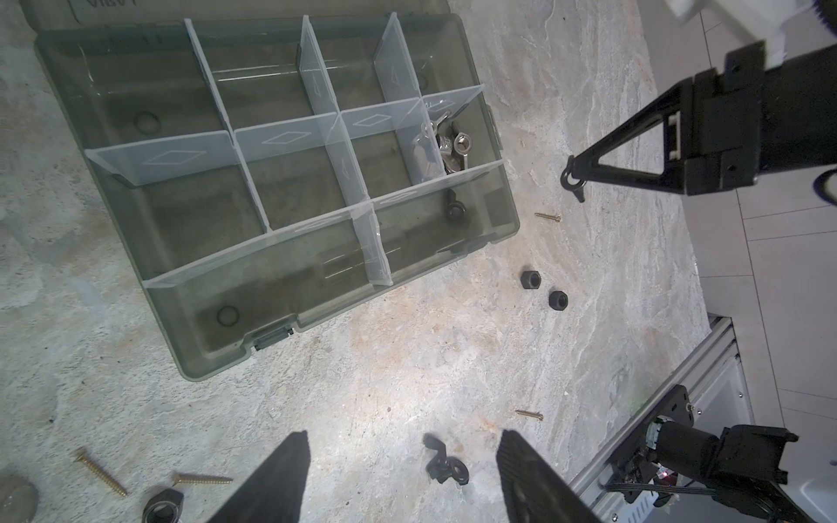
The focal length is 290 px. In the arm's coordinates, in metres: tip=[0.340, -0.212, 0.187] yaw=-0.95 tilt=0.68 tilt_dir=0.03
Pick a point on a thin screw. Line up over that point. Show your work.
Thin screw: pixel (83, 456)
Spot straight below the gripper: (316, 357)
Offset right in the image ≈ -0.149 m
Offset up in the image ≈ -0.048 m
Image right, in the arm's axes = (cos(yaw), sin(yaw)) = (cos(-0.95), sin(-0.95)) = (0.582, -0.813)
Image up, in the arm's axes = (-sin(yaw), cos(yaw)) = (0.813, 0.582)
Move = offset right × image right + offset up × image up = -0.149 × (0.582, -0.813) + (-0.048) × (0.813, 0.582) = (-0.126, 0.093) m
New position = tip + move = (0.340, -0.212) + (-0.126, 0.093) = (0.214, -0.119) m
Distance to move = √((-0.126)² + 0.093²) = 0.157 m
Lined up to begin with (within 0.02 m)? 0.157 ≥ 0.02, so no
